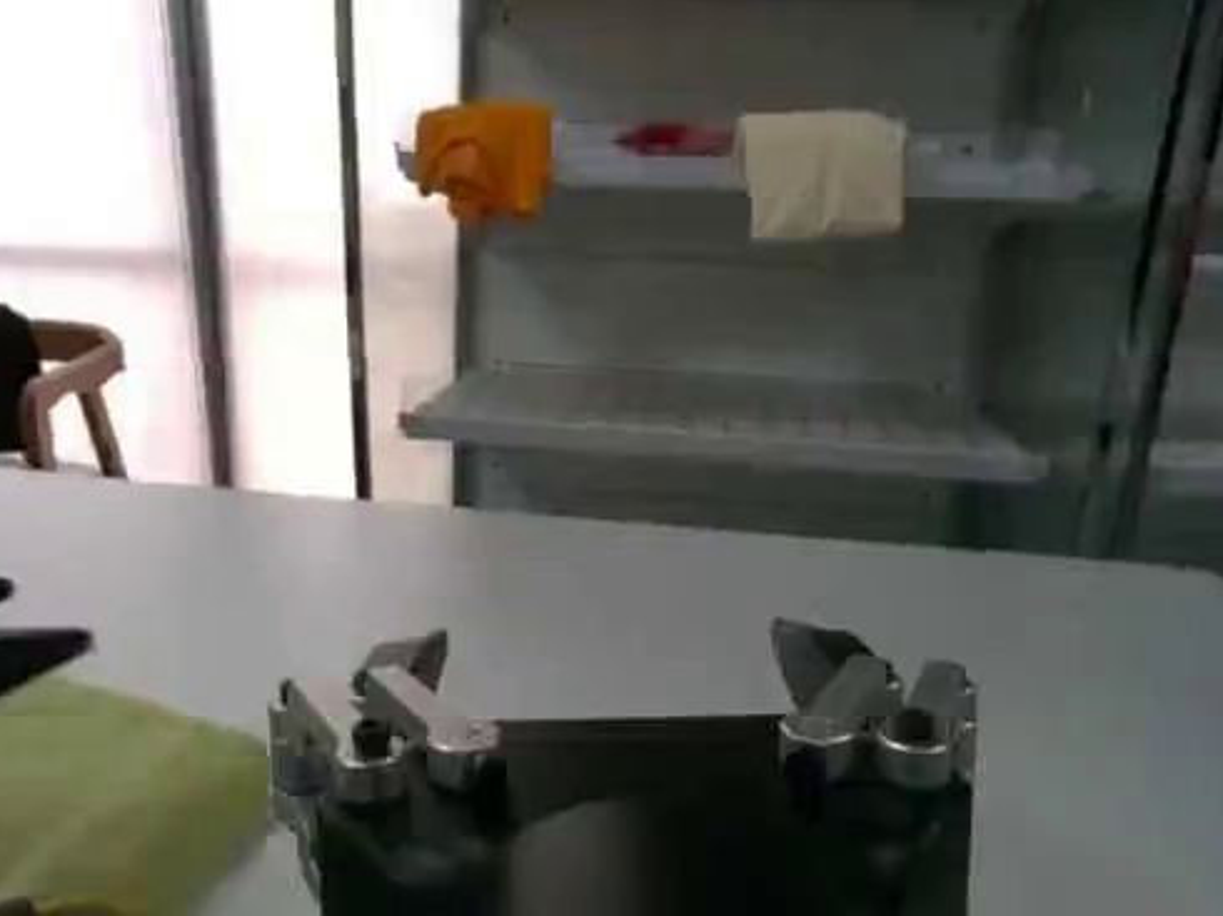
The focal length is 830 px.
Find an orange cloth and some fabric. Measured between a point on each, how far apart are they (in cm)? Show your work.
Orange cloth: pixel (482, 143), depth: about 108.1 cm
Fabric: pixel (822, 158), depth: about 103.3 cm
Difference across the image: about 43.4 cm
Depth difference = 108.1 - 103.3 = 4.8 cm
Total distance = sqrt(difference across the image^2 + depth difference^2) = sqrt(43.4^2 + 4.8^2) = 43.7 cm
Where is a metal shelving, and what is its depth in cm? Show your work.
Pixel: (590, 410)
Edge pixels: (432, 397), (1011, 439)
Size in the image = sqrt((1011 - 432)^2 + (439 - 397)^2) = 581 px
Actual size: about 86.7 cm
Distance = focal length * actual size / size in the image = 830 * 86.7 / 581 = 123.9 cm
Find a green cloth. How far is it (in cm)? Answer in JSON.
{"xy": [83, 797], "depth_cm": 32.0}
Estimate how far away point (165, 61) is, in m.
1.75
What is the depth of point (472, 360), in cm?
155.2
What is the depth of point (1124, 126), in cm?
96.5
